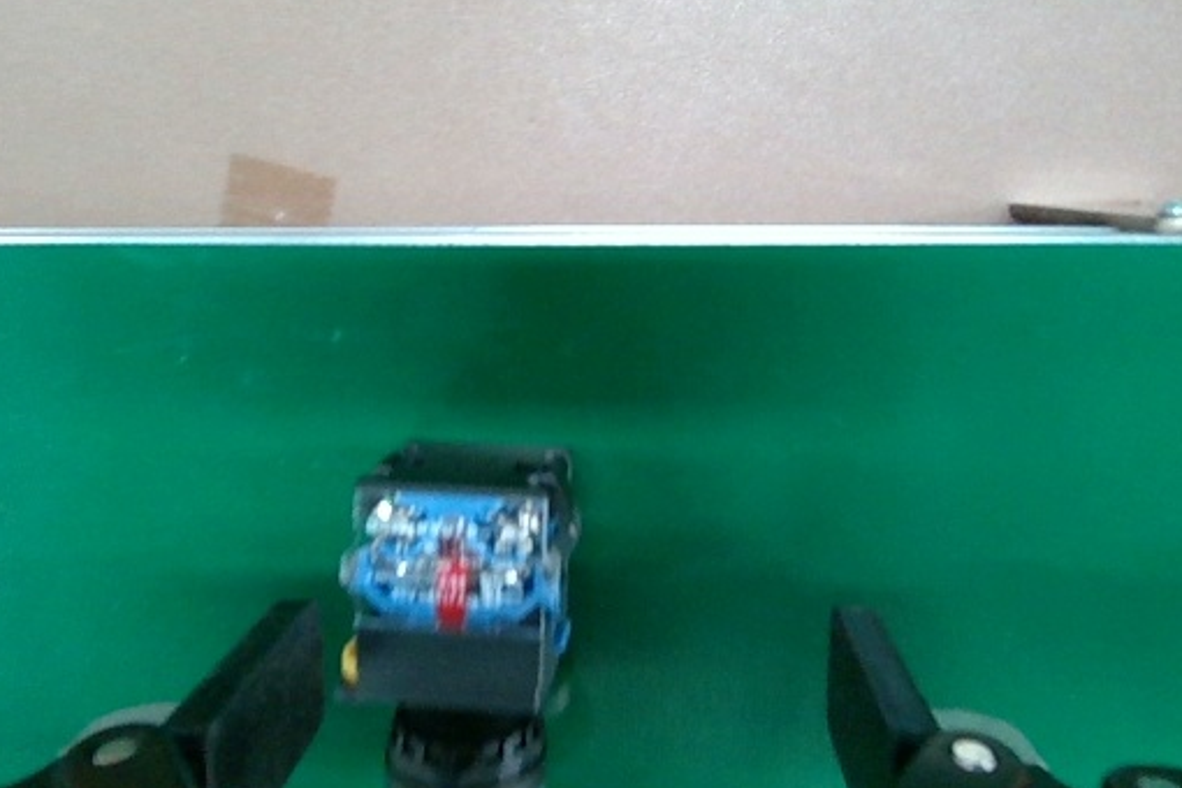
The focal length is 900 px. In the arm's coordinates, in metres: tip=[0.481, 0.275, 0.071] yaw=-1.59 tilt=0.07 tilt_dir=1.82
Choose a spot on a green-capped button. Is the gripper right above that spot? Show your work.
Green-capped button: pixel (460, 578)
Going straight down, the gripper lands at: (584, 631)
Gap right in the image ≈ -0.016 m
Gap up in the image ≈ 0.020 m
Image right, in the arm's axes = (cos(yaw), sin(yaw)) = (cos(-1.59), sin(-1.59)) = (-0.019, -1.000)
Image up, in the arm's axes = (-sin(yaw), cos(yaw)) = (1.000, -0.019)
Move = gap right · image right + gap up · image up = -0.016 · (-0.019, -1.000) + 0.020 · (1.000, -0.019) = (0.020, 0.016) m
Goal = tip + move = (0.481, 0.275) + (0.020, 0.016) = (0.501, 0.291) m
Distance to move = √(0.020² + 0.016²) = 0.026 m
Lined up (within 0.02 m)? 0.026 ≥ 0.02, so no
